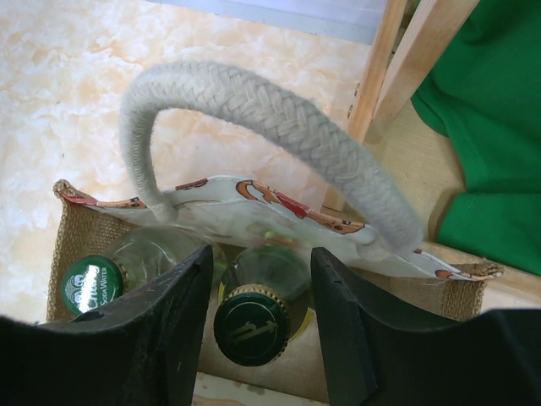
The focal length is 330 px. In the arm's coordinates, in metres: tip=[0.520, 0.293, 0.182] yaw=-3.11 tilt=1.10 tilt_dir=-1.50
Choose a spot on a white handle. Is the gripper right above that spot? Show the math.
White handle: pixel (230, 93)
Spot straight below the gripper: (267, 257)
Error right in the image ≈ 0.003 m
Error up in the image ≈ 0.017 m
Image right, in the arm's axes = (cos(yaw), sin(yaw)) = (cos(-3.11), sin(-3.11)) = (-1.000, -0.032)
Image up, in the arm's axes = (-sin(yaw), cos(yaw)) = (0.032, -1.000)
Move = error right · image right + error up · image up = 0.003 · (-1.000, -0.032) + 0.017 · (0.032, -1.000) = (-0.002, -0.017) m
Target = tip + move = (0.520, 0.293) + (-0.002, -0.017) = (0.518, 0.276) m
Length of the move = √((-0.002)² + (-0.017)²) = 0.017 m
Lined up (within 0.02 m)? 0.017 < 0.02, so yes
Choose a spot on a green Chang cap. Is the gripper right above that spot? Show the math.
Green Chang cap: pixel (252, 316)
Spot straight below the gripper: (267, 257)
Error right in the image ≈ 0.000 m
Error up in the image ≈ -0.025 m
Image right, in the arm's axes = (cos(yaw), sin(yaw)) = (cos(-3.11), sin(-3.11)) = (-1.000, -0.032)
Image up, in the arm's axes = (-sin(yaw), cos(yaw)) = (0.032, -1.000)
Move = error right · image right + error up · image up = 0.000 · (-1.000, -0.032) + (-0.025) · (0.032, -1.000) = (-0.001, 0.025) m
Target = tip + move = (0.520, 0.293) + (-0.001, 0.025) = (0.519, 0.318) m
Length of the move = √((-0.001)² + 0.025²) = 0.025 m
Lined up (within 0.02 m)? 0.025 ≥ 0.02, so no
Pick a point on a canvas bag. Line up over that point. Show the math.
Canvas bag: pixel (237, 211)
Spot straight below the gripper: (267, 257)
Error right in the image ≈ -0.019 m
Error up in the image ≈ 0.029 m
Image right, in the arm's axes = (cos(yaw), sin(yaw)) = (cos(-3.11), sin(-3.11)) = (-1.000, -0.032)
Image up, in the arm's axes = (-sin(yaw), cos(yaw)) = (0.032, -1.000)
Move = error right · image right + error up · image up = -0.019 · (-1.000, -0.032) + 0.029 · (0.032, -1.000) = (0.020, -0.028) m
Target = tip + move = (0.520, 0.293) + (0.020, -0.028) = (0.540, 0.265) m
Length of the move = √(0.020² + (-0.028)²) = 0.034 m
Already lined up (within 0.02 m)? 0.034 ≥ 0.02, so no
